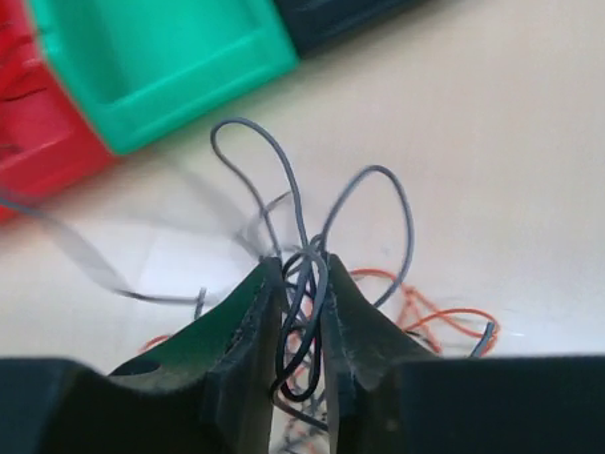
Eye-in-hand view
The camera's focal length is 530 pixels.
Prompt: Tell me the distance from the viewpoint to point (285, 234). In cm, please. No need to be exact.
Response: I'd estimate 30cm.

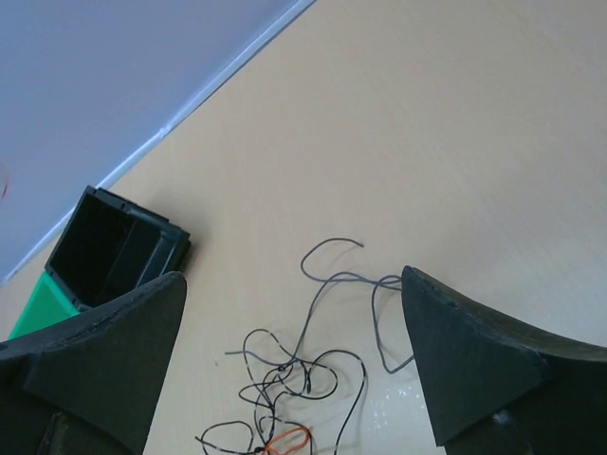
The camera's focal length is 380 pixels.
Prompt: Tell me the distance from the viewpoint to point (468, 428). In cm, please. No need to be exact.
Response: I'd estimate 9cm.

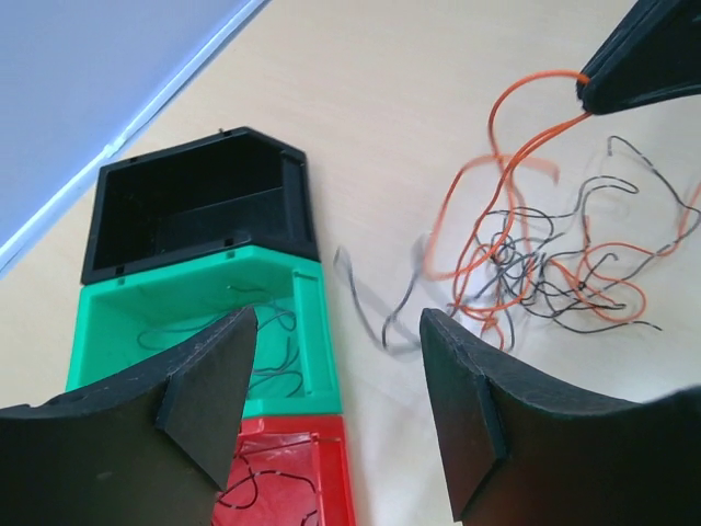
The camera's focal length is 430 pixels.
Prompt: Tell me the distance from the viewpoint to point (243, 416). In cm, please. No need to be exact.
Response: I'd estimate 26cm.

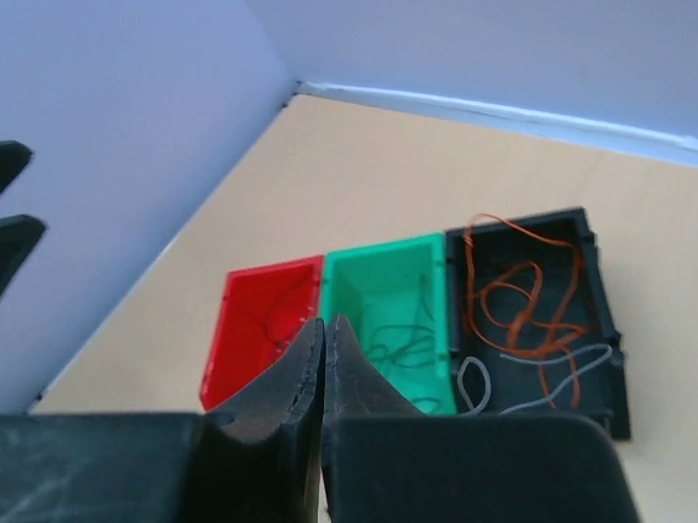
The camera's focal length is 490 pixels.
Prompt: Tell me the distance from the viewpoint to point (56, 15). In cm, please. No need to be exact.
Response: I'd estimate 57cm.

